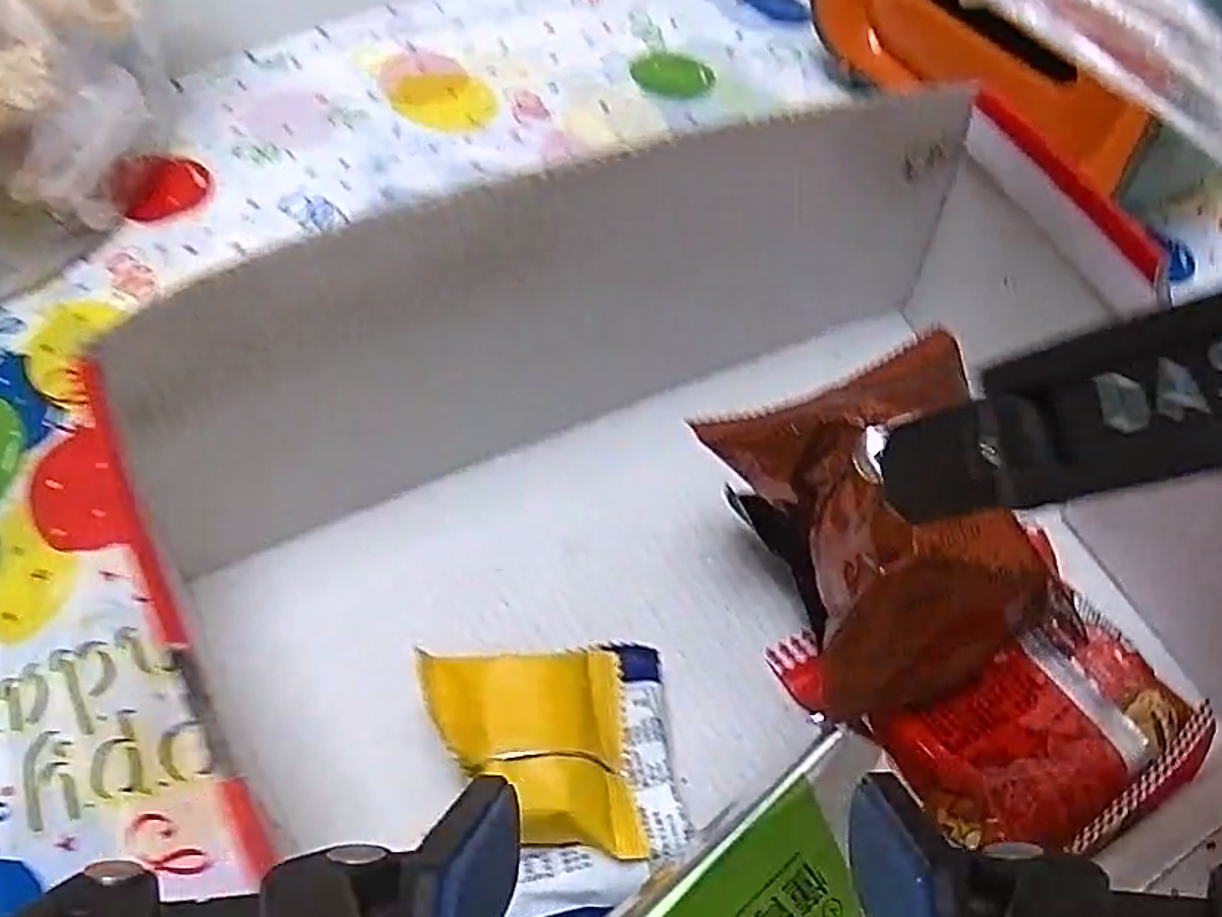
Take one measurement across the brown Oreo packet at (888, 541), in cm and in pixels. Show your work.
Real span ~ 8.7 cm
Opposite edges: (825, 389), (951, 690)
Span in pixels = sqrt((951 - 825)**2 + (690 - 389)**2) = 326 px
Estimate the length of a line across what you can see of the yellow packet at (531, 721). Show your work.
Real span ~ 4.8 cm
Opposite edges: (530, 655), (535, 845)
Span in pixels = sqrt((535 - 530)**2 + (845 - 655)**2) = 190 px
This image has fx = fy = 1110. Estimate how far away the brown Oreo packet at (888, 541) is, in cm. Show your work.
Depth = focal length * real span / span in pixels = 1110 * 8.7 / 326 = 29.6 cm
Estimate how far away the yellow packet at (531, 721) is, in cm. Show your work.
Depth = focal length * real span / span in pixels = 1110 * 4.8 / 190 = 28.0 cm
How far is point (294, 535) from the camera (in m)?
0.324
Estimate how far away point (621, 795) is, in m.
0.274
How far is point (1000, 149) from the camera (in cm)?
32.7
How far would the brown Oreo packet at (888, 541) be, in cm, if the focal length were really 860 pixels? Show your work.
Depth = focal length * real span / span in pixels = 860 * 8.7 / 326 = 23.0 cm
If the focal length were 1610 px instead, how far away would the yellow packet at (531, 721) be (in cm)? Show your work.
Depth = focal length * real span / span in pixels = 1610 * 4.8 / 190 = 40.7 cm
